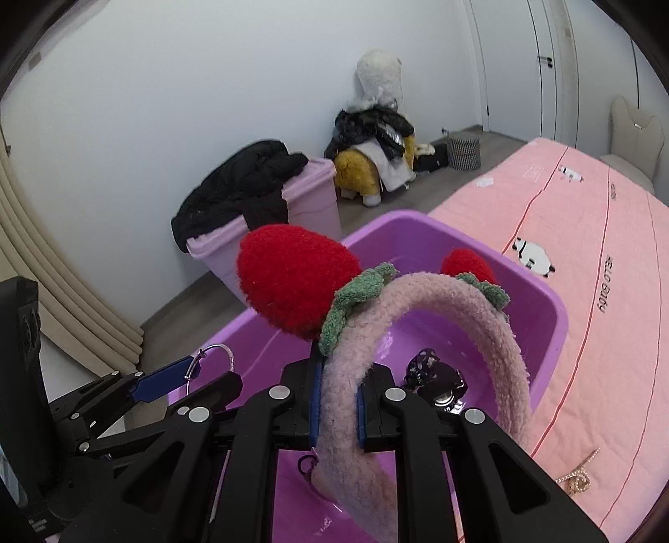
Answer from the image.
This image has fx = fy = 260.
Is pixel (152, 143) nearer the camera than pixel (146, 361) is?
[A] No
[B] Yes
[B] Yes
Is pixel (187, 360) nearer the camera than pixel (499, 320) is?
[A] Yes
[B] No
[B] No
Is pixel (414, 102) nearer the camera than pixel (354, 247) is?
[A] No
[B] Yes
[A] No
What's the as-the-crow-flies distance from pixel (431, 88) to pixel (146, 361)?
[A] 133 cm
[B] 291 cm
[B] 291 cm
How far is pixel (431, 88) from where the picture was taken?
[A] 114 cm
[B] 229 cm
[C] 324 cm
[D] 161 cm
[D] 161 cm
